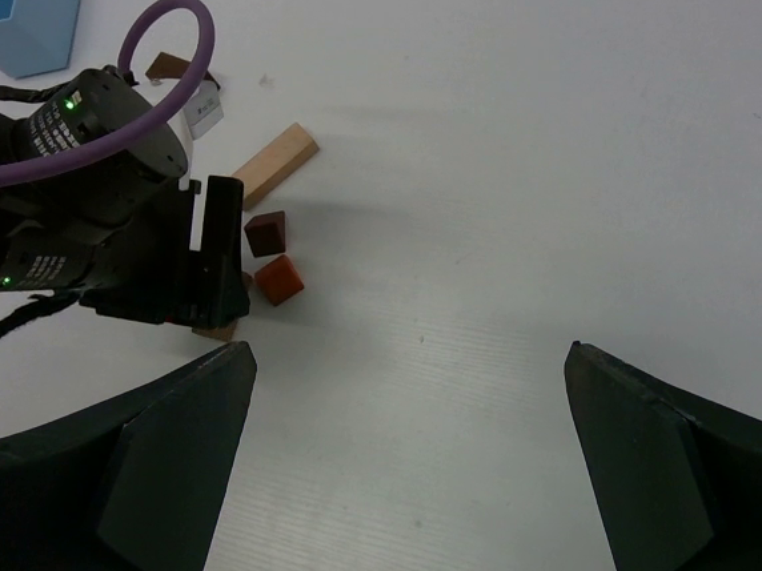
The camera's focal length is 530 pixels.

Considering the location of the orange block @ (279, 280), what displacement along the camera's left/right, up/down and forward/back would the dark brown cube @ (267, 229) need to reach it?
1.3 centimetres to the right, 4.2 centimetres down, 1.1 centimetres back

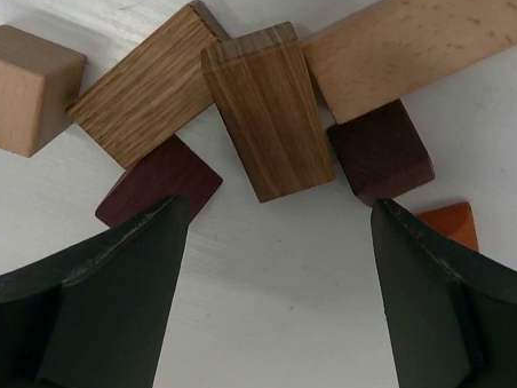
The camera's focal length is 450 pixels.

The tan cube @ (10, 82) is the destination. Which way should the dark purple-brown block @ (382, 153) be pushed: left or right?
left

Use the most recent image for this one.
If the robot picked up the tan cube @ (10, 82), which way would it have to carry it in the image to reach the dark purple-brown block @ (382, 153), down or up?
down

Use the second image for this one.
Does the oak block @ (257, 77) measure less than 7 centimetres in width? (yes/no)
yes

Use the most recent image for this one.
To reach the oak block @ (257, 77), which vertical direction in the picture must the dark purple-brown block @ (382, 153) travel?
up

